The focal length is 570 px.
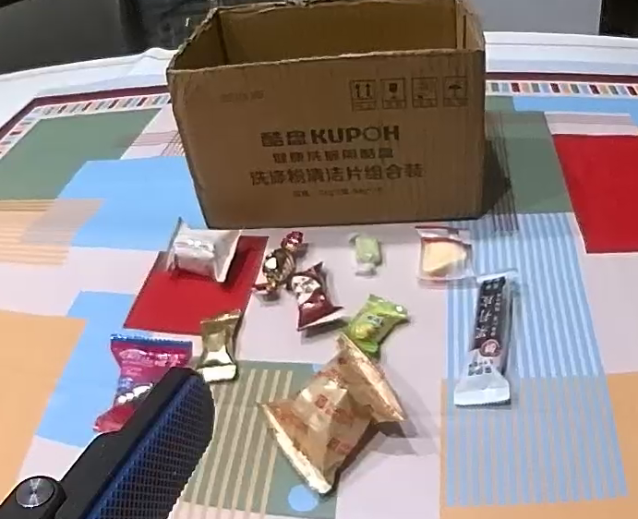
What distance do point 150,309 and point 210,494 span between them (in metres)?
0.16

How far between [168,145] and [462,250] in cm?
36.8

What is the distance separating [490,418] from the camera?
1.022 feet

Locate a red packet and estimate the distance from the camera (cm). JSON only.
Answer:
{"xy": [136, 379], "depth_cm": 33.6}

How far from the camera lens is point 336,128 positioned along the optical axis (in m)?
0.40

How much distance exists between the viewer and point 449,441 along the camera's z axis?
30.6 centimetres

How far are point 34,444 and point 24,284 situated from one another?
17.5cm

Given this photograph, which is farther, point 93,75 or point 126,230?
point 93,75

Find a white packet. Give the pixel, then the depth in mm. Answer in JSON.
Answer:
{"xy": [200, 251], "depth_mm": 429}

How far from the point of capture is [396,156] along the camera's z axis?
0.41 metres

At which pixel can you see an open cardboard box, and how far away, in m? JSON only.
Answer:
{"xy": [330, 129], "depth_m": 0.400}

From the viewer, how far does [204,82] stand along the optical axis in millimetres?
385

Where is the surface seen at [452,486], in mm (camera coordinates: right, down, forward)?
(67, 124, 285)

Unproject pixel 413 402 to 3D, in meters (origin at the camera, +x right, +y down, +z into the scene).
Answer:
(0.054, 0.086, 0.330)

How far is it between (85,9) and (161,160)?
59.2cm

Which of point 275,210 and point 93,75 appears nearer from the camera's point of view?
point 275,210

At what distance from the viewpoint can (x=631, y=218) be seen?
0.41 m

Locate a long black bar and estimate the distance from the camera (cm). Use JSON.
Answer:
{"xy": [491, 337], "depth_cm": 33.4}

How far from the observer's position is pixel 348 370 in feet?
1.02

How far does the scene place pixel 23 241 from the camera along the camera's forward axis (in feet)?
1.71

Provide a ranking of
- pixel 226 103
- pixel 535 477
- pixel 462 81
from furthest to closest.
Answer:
pixel 226 103 → pixel 462 81 → pixel 535 477
